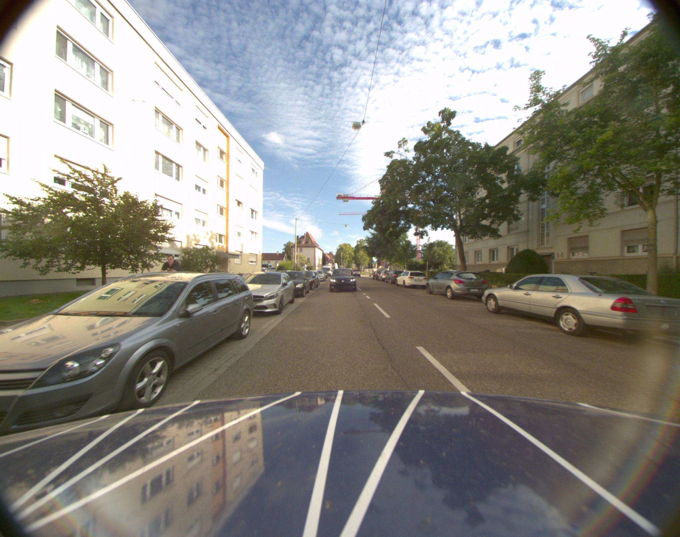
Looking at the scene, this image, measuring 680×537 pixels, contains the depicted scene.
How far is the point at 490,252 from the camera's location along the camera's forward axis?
29159 mm

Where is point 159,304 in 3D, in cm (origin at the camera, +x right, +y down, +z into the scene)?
(-319, 58, 419)

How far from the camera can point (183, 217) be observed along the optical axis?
17598mm

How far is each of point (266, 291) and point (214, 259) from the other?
11.1 m

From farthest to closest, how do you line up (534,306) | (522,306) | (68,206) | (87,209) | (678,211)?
(678,211), (87,209), (68,206), (522,306), (534,306)

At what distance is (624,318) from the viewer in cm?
453

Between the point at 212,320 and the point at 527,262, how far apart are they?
66.5 ft

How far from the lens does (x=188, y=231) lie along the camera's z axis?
18.2 m

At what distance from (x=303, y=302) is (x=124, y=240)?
7.67 m

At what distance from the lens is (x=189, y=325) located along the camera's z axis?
335cm

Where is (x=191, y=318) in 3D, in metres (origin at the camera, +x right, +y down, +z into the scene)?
(-2.11, 0.67, 3.37)

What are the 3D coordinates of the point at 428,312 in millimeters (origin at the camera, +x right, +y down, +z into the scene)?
(3359, 1608, 9265)

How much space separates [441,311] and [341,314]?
13.2 ft

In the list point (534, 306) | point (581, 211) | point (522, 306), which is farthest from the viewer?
point (581, 211)

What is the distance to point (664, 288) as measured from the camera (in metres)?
8.32

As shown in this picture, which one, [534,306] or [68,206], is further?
[68,206]

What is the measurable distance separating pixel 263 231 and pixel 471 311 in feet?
93.6

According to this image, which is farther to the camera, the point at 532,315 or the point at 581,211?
the point at 581,211

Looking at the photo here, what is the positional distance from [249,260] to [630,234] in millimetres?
32244

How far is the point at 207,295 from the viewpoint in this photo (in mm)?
4104

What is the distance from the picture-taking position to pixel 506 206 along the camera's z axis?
58.5 feet

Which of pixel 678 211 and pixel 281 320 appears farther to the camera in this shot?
pixel 678 211

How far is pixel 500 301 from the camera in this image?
7.62m
